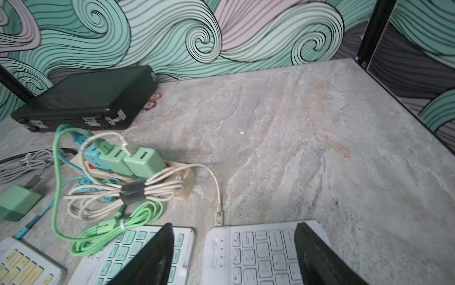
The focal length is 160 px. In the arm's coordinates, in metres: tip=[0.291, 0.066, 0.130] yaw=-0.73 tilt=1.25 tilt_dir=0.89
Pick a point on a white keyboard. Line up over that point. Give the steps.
White keyboard: at (250, 254)
Where the gripper would land: (246, 270)
Error right in the image ≈ 0.004 m
Error up in the image ≈ 0.015 m
Image right, in the arm's axes = (cos(yaw), sin(yaw)) = (cos(-0.73), sin(-0.73)) = (0.745, -0.667)
Image up, in the arm's axes = (-sin(yaw), cos(yaw)) = (0.667, 0.745)
Move = error right * image right + error up * image up = 0.004 * (0.745, -0.667) + 0.015 * (0.667, 0.745) = (0.013, 0.009) m
Goal = tip + move = (0.291, 0.066) + (0.013, 0.009) = (0.304, 0.075) m
Length of the move = sqrt(0.013^2 + 0.009^2) = 0.016 m
Lined up before moving (within 0.02 m)? 0.016 < 0.02, so yes
